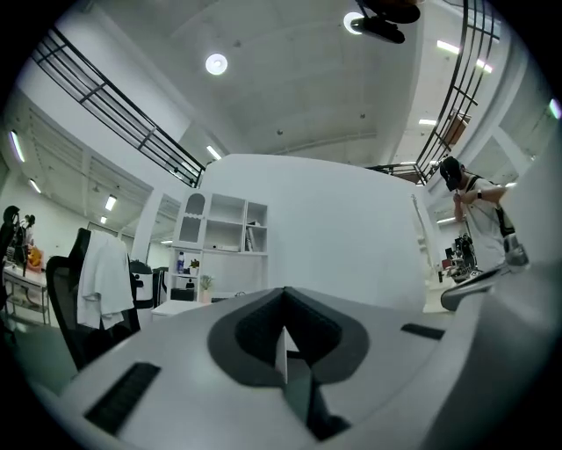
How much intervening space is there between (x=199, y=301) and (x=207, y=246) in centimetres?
53.3

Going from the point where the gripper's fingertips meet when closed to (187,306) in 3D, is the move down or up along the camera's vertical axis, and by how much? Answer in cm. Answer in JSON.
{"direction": "down", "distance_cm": 59.7}

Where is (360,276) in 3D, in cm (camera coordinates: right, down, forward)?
(86.6, 56.6, 129.0)

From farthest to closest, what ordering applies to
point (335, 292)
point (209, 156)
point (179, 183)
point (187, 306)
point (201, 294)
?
point (209, 156) > point (179, 183) > point (335, 292) > point (201, 294) > point (187, 306)

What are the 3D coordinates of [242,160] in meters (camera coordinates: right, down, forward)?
(-0.865, -1.427, 2.663)

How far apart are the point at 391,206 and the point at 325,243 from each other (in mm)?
1027

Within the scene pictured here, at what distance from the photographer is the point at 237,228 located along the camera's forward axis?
145.8 centimetres

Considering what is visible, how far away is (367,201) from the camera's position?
1.551m

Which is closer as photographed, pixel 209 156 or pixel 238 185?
pixel 238 185

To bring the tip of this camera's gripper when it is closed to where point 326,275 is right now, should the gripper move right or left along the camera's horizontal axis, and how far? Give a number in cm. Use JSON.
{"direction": "right", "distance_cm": 48.9}

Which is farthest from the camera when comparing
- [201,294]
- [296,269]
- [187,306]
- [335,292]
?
[296,269]

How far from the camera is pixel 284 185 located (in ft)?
6.689

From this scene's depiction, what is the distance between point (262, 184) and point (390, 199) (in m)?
1.945

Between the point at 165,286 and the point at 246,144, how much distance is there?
537.7 cm

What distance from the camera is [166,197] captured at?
211.5 cm

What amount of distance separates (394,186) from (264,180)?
202.5 cm

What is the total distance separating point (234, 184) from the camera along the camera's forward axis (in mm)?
2433

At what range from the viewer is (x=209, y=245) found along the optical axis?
120.9 centimetres

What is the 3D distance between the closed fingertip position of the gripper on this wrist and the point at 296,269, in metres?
1.511

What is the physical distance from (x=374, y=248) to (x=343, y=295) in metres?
0.647

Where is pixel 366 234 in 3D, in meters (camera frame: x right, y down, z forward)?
(1.008, 0.105, 1.426)

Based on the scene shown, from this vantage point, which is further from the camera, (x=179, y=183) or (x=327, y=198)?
(x=179, y=183)

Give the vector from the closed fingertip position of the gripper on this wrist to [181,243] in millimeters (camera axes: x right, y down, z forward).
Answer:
(-956, 112, 952)

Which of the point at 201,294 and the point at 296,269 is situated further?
the point at 296,269

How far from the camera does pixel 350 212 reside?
1575 mm

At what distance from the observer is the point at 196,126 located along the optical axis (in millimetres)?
2990

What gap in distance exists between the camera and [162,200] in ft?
7.253
